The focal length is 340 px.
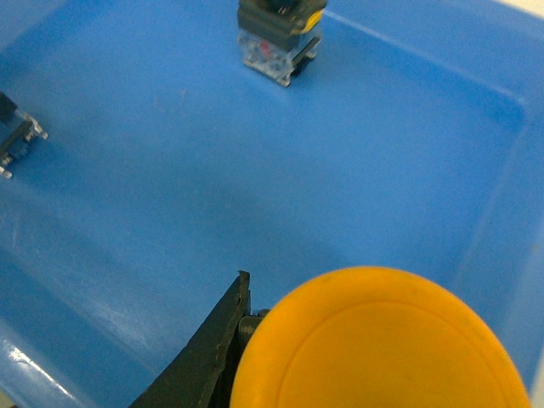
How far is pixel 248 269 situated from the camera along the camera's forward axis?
0.153 m

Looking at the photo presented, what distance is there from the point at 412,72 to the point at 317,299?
0.595ft

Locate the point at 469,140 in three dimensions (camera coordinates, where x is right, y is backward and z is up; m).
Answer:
(0.102, -0.182, 0.039)

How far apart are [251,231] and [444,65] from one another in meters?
0.152

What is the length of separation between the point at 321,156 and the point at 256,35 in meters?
0.071

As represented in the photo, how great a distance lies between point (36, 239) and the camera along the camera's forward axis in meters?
0.157

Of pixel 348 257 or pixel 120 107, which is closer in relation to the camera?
pixel 348 257

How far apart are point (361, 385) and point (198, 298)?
0.338 feet

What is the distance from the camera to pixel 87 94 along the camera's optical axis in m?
0.191

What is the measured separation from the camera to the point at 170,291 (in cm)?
14.8

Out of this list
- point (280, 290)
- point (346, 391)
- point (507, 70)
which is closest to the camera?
point (346, 391)

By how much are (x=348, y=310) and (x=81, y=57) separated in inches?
8.71

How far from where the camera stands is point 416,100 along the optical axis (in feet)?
0.633

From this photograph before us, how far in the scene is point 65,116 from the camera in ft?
0.608

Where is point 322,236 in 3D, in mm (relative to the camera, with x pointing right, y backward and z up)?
(20, -160, -11)

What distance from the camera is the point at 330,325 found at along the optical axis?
6.3cm

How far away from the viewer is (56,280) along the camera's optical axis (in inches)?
5.90

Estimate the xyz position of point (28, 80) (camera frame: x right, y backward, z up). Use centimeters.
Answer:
(-14.4, -19.6, 7.6)

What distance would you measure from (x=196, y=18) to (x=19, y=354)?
0.204m

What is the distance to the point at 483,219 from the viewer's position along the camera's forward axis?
16.3 centimetres

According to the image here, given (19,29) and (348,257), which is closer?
(348,257)

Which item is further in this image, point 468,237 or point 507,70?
point 507,70

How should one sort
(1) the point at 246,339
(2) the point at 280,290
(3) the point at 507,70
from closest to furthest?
(1) the point at 246,339 → (2) the point at 280,290 → (3) the point at 507,70
